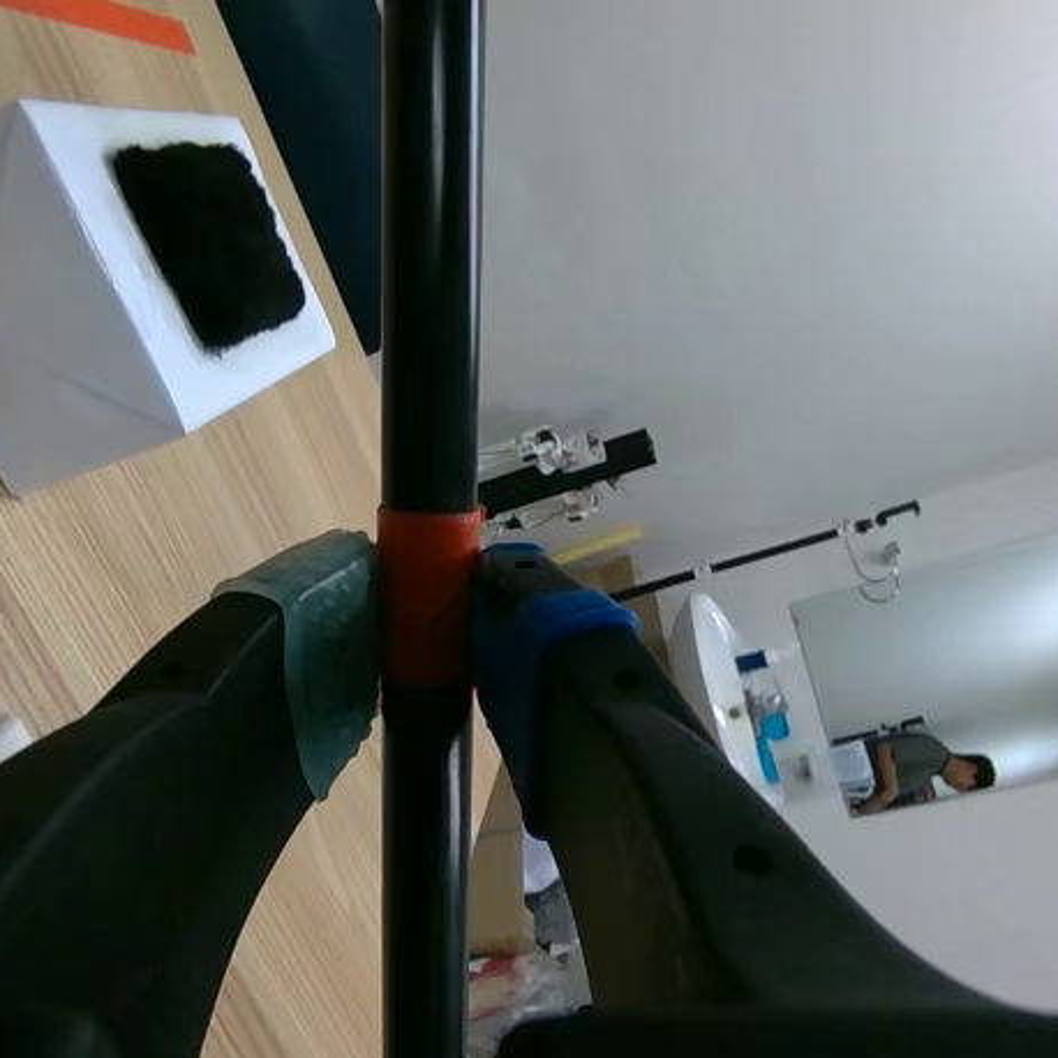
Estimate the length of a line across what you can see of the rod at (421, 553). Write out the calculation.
Real size ~ 1.2 cm
Endpoints: (382, 553), (474, 554)
Size in pixels = sqrt((474 - 382)**2 + (554 - 553)**2) = 92 px
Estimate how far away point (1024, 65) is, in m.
1.450
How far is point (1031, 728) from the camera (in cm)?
225.0
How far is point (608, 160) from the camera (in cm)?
154.5
